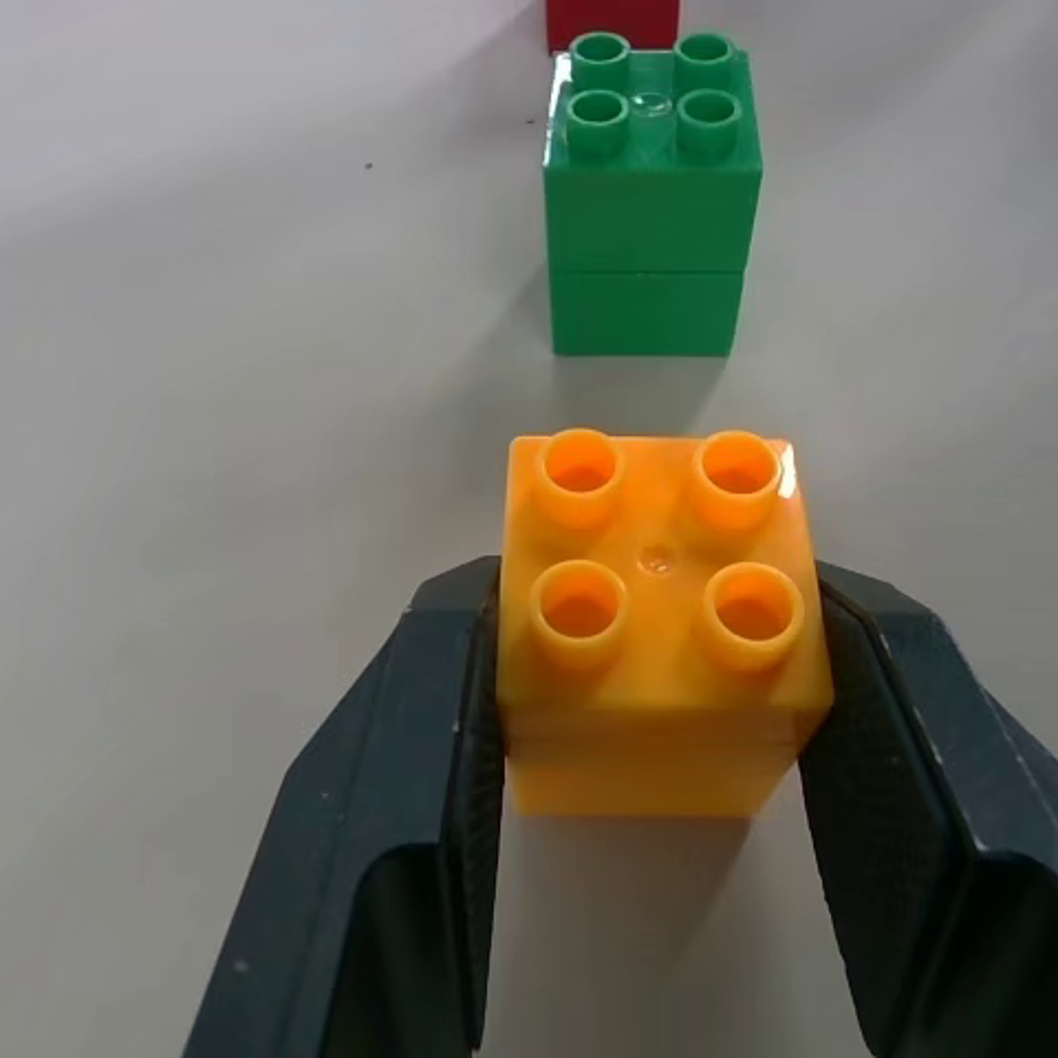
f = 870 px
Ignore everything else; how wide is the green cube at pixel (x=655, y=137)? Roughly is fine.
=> ~3 centimetres
